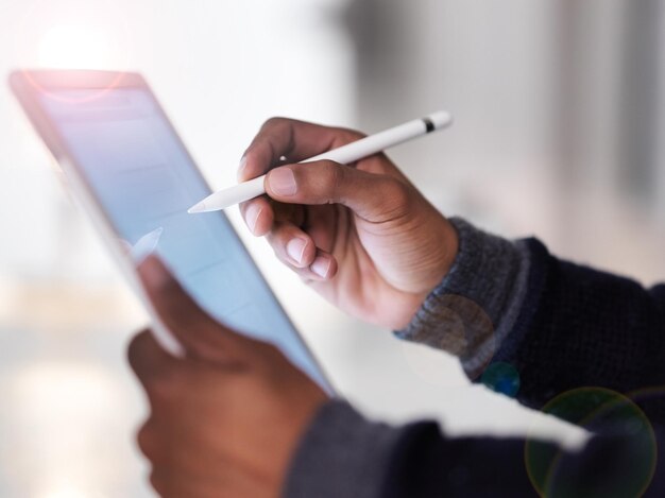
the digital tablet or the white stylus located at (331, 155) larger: digital tablet
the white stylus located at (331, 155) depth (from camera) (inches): 24
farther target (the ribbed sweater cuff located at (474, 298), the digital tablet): ribbed sweater cuff
